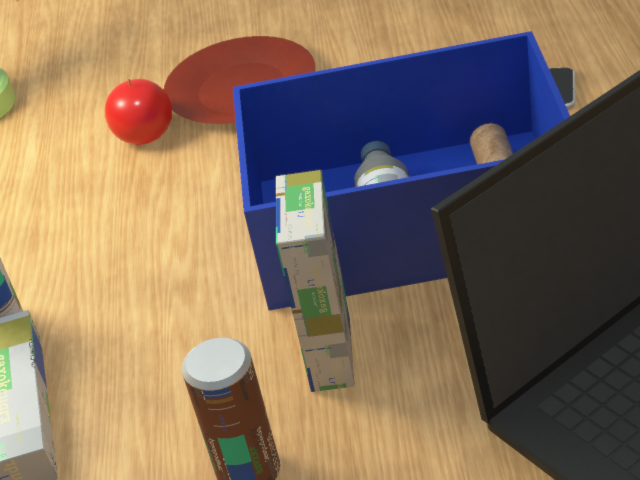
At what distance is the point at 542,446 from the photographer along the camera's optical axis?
97.7 centimetres

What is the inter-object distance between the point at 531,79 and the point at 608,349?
32.5 cm

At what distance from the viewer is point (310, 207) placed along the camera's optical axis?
990mm

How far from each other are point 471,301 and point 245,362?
17.7 centimetres

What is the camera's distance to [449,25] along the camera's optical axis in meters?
1.487

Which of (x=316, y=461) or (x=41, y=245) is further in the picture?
(x=41, y=245)

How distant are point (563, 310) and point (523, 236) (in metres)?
0.094

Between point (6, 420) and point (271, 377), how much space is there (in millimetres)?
228

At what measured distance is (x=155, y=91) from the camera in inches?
53.72

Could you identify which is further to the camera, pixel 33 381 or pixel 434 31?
pixel 434 31

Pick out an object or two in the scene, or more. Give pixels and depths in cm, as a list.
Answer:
- box (314,280): 99.0 cm

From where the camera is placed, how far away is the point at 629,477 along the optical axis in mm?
943

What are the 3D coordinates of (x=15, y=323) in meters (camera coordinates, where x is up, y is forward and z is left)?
(-0.076, 1.140, 0.278)

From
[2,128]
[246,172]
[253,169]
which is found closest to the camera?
[246,172]

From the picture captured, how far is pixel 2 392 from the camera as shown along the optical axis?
1.075 meters

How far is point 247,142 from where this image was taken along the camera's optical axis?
1.208 m

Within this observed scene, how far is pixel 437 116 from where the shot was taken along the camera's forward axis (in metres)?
1.276

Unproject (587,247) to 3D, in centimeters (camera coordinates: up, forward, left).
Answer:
(-0.6, 100.8, -21.6)
